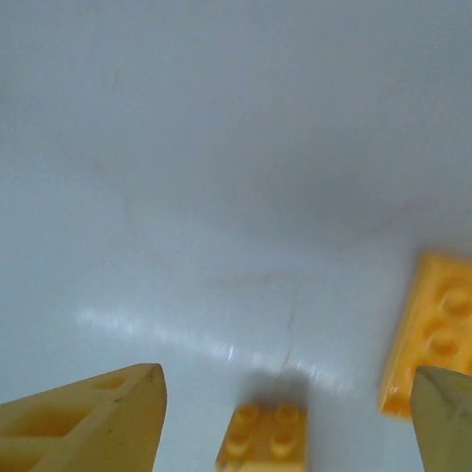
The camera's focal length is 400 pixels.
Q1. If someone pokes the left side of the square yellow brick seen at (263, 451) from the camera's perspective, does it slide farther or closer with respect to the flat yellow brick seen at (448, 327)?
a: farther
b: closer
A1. b

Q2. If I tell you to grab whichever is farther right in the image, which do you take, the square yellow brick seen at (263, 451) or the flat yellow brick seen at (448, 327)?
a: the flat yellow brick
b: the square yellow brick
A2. a

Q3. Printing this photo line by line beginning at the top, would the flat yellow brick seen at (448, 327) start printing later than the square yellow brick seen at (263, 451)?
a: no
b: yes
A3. a

